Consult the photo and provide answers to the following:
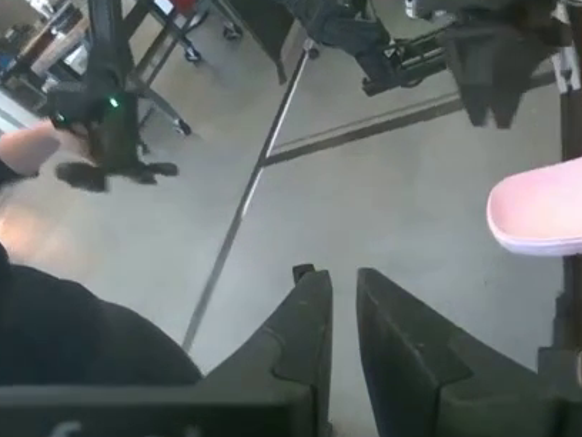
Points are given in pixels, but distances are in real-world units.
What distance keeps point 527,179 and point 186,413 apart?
1.415 feet

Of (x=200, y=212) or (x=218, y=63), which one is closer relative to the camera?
(x=200, y=212)

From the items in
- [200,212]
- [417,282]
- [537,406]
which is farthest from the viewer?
[200,212]

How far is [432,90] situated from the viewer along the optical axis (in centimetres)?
207.3

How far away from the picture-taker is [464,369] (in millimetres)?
60

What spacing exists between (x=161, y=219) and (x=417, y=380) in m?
3.183

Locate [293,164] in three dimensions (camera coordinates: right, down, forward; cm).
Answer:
(1.5, -28.9, 248.1)

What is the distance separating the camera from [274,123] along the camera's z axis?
9.470 feet

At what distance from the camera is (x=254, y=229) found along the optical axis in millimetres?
2357

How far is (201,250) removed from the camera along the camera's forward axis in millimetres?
2555

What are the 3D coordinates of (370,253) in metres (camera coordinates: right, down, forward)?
(0.305, 0.133, 1.756)

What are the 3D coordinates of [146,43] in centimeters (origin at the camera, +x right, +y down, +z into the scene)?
(-135.6, -164.5, 433.7)

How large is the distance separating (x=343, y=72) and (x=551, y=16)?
96.65 inches

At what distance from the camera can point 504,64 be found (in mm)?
358

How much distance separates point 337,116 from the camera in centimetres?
246.4

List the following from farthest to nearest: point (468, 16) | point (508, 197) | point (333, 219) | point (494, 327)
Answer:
point (333, 219)
point (494, 327)
point (508, 197)
point (468, 16)

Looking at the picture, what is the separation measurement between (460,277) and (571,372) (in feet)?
4.040

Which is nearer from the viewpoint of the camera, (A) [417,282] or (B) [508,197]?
(B) [508,197]

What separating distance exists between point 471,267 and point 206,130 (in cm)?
255.8

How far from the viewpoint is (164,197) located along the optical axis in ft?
10.800

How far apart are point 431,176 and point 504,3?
152.2 centimetres

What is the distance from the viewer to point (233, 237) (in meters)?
2.443

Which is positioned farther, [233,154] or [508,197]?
[233,154]
